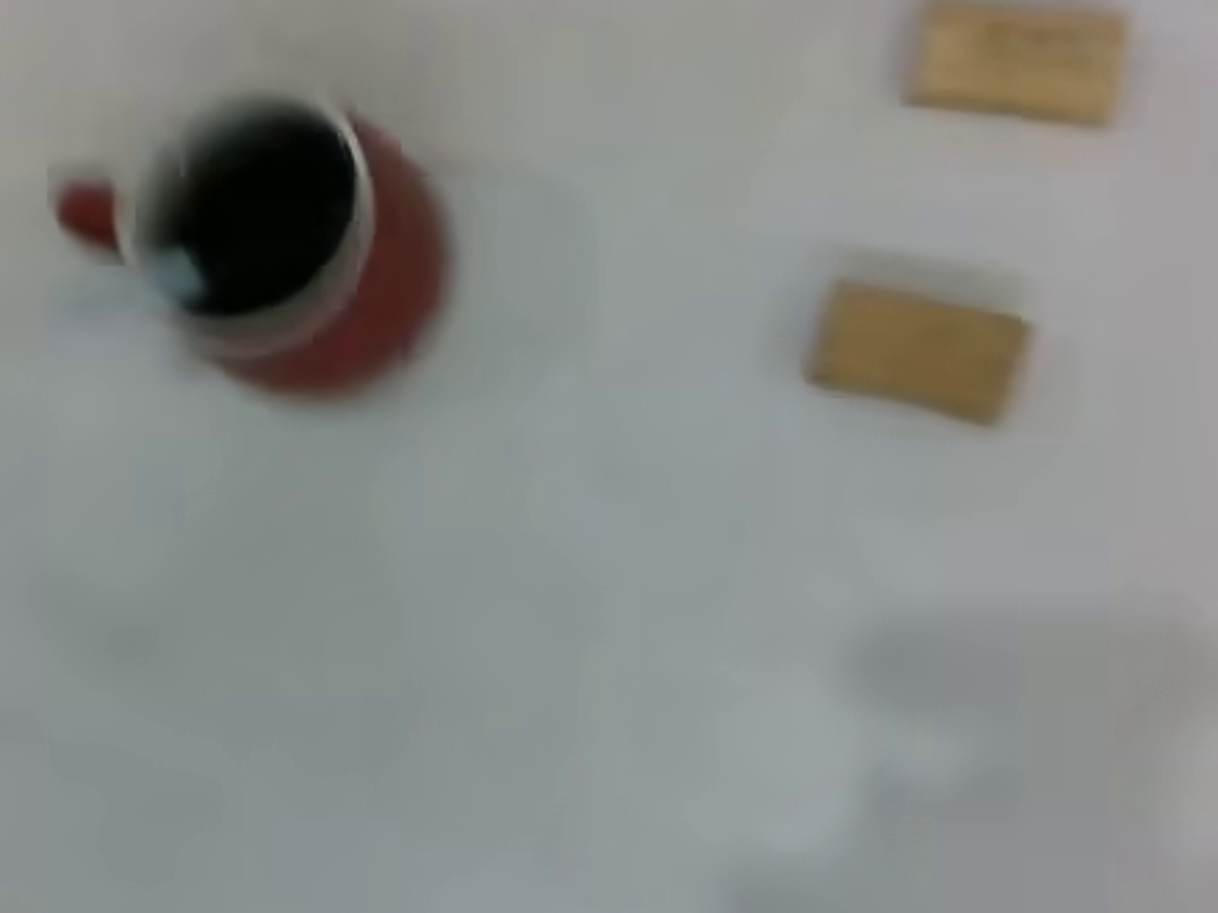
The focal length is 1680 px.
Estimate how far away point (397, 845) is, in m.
0.586
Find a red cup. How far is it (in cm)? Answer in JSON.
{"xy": [355, 319], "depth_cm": 53.3}
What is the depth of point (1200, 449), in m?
0.521
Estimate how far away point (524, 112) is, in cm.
58.0
